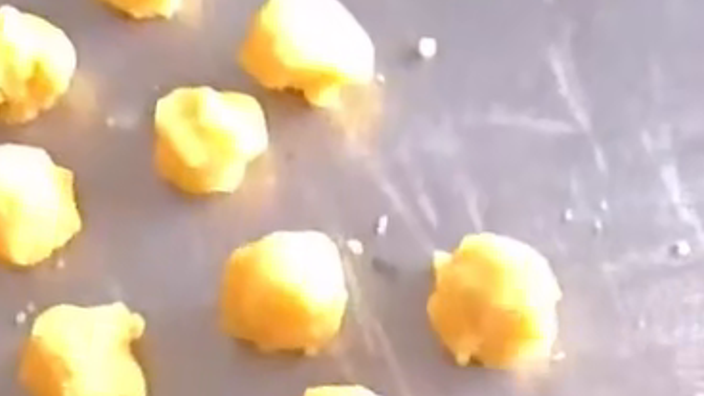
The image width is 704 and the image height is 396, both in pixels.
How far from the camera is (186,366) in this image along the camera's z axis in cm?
35.7

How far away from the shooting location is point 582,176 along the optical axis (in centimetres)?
37.2

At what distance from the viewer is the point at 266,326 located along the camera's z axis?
0.34m

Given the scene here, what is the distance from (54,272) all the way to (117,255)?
0.02 meters

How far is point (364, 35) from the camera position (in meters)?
0.39

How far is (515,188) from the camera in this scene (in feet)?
1.22

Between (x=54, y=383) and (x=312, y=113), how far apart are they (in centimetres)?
11.4

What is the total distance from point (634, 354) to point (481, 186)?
70 mm

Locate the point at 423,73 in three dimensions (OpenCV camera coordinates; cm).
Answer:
(2.3, -4.0, 39.1)

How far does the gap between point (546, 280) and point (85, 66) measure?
6.48 inches

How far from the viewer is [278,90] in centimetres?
38.2

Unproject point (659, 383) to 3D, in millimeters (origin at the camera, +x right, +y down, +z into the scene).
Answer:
(87, 53, 340)

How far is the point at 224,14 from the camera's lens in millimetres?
404

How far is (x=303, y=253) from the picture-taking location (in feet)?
1.15

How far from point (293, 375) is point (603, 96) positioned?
13.1 cm

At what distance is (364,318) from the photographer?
14.05 inches

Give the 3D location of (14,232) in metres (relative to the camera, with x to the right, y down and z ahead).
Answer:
(-0.094, 0.010, 0.358)

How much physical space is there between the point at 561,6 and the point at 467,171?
0.07 metres
